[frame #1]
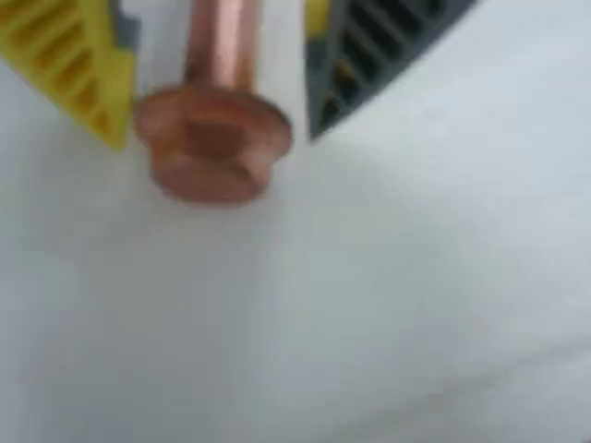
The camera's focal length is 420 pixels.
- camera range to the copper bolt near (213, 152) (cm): 9.6
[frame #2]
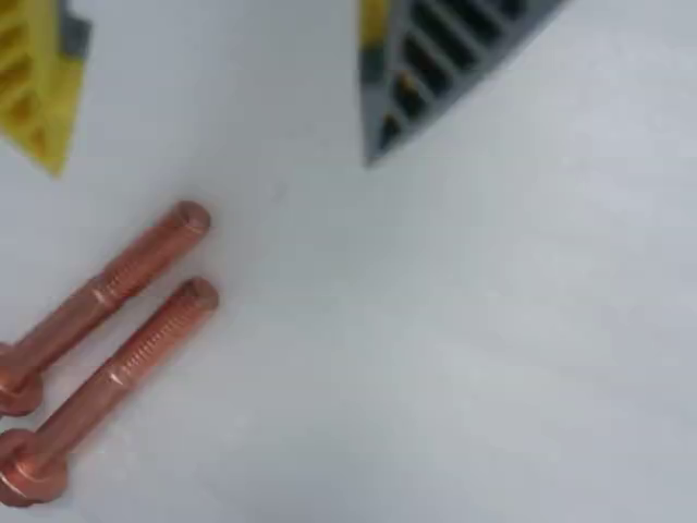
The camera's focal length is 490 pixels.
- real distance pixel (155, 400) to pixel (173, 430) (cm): 1.3
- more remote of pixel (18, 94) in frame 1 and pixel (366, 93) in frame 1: pixel (18, 94) in frame 1
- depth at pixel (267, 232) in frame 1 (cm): 12.3
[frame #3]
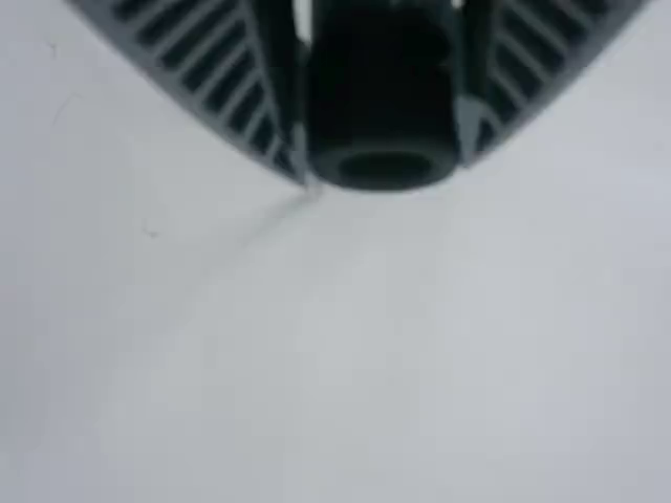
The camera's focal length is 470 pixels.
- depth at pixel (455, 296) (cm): 19.3
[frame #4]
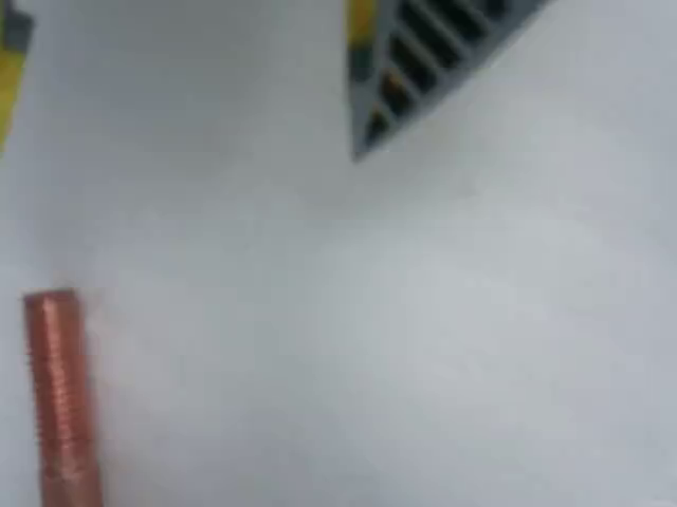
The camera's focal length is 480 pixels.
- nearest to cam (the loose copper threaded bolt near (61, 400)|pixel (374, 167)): loose copper threaded bolt near (61, 400)
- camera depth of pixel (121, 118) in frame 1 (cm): 10.9
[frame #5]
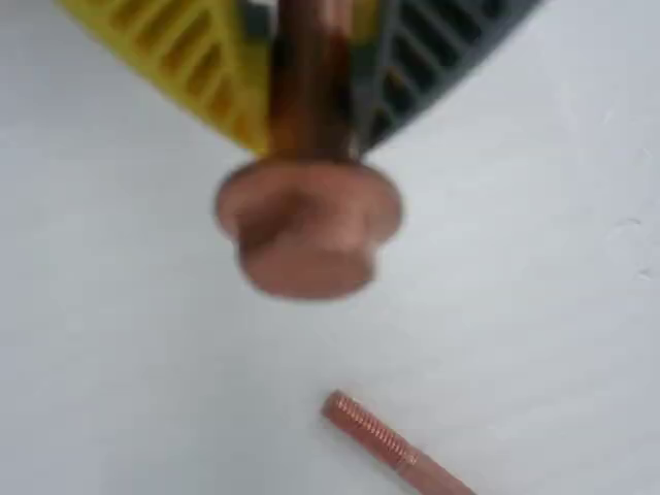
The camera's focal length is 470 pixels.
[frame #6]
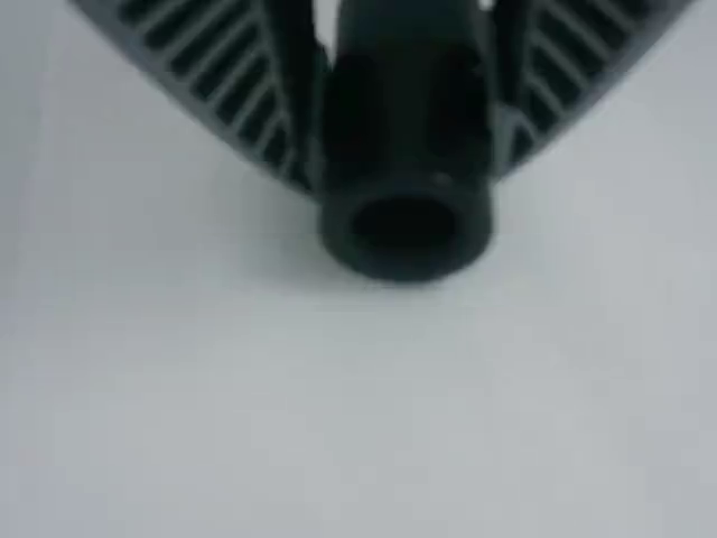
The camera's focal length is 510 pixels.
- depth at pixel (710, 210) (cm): 12.3
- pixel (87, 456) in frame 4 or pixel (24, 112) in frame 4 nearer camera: pixel (87, 456) in frame 4
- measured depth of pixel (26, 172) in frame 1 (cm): 12.8
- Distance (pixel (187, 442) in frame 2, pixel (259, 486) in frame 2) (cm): 3.0
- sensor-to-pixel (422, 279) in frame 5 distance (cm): 27.1
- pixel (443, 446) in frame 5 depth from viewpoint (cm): 25.5
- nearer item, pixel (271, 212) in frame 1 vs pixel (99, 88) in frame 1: pixel (99, 88) in frame 1
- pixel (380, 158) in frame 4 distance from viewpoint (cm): 18.5
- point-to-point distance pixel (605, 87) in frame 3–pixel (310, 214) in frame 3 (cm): 12.0
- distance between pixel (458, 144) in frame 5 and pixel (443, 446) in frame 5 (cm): 17.0
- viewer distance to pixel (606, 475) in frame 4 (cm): 16.4
